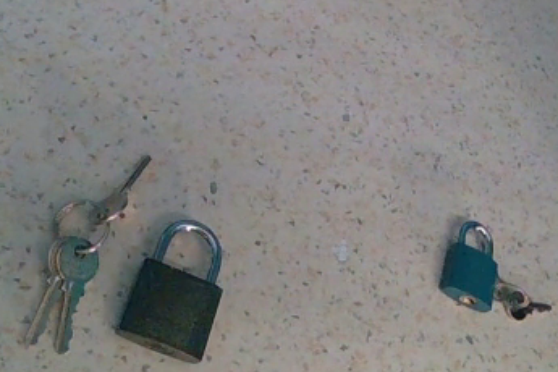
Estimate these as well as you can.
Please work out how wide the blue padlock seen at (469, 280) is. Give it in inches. 1 inch.
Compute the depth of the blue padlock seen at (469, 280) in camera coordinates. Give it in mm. 288 millimetres.
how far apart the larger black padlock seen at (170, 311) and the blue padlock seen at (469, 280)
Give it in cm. 14 centimetres.
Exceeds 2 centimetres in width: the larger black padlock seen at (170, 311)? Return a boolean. True
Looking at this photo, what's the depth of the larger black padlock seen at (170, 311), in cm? 22 centimetres.
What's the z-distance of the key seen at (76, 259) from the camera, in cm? 22 centimetres.
